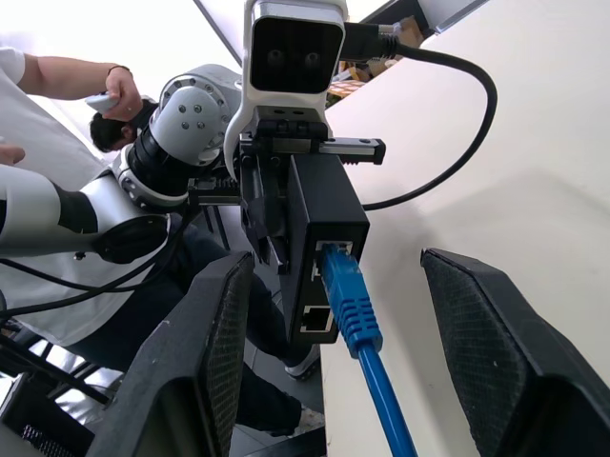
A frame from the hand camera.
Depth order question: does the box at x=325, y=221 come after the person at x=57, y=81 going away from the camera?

no

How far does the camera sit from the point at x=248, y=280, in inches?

approx. 3.8 in

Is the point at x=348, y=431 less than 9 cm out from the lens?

no

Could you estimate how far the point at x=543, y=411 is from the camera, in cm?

approx. 5.9 cm

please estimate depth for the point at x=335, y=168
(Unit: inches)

approx. 5.9 in

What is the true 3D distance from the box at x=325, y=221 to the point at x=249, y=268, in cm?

approx. 3.3 cm

